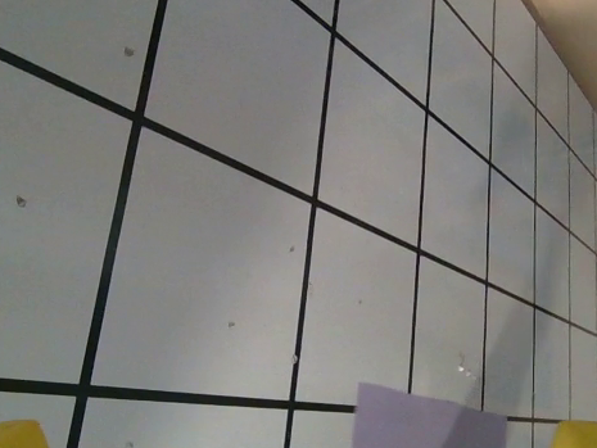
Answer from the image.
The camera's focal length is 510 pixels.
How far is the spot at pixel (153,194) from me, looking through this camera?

19.3 centimetres.

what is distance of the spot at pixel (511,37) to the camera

48.7 centimetres.

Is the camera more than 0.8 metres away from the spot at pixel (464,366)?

No.

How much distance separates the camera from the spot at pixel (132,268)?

18.3 centimetres.

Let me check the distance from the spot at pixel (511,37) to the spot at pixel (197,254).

41.5 centimetres.

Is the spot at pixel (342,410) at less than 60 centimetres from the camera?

Yes.

